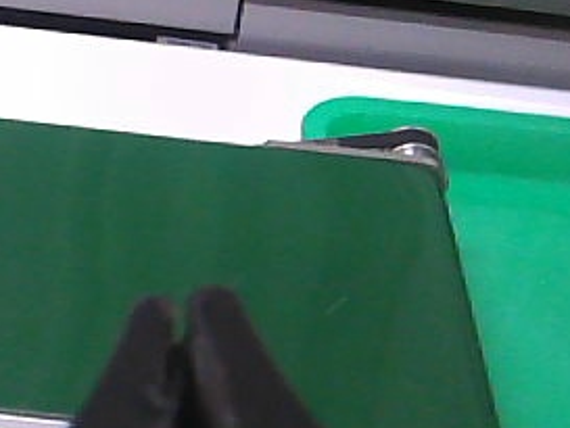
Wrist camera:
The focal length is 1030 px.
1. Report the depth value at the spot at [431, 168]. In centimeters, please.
44.9 centimeters
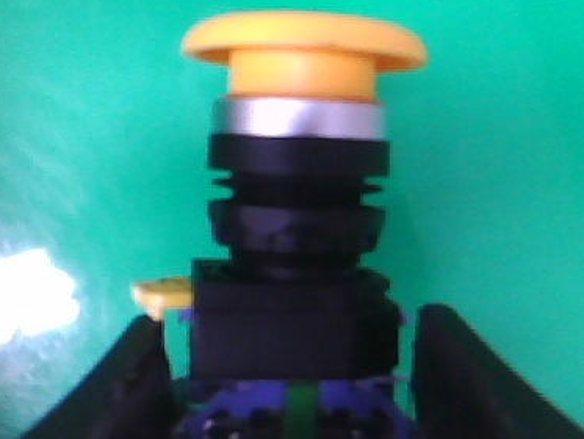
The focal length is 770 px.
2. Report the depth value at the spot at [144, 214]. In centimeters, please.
15.8 centimeters
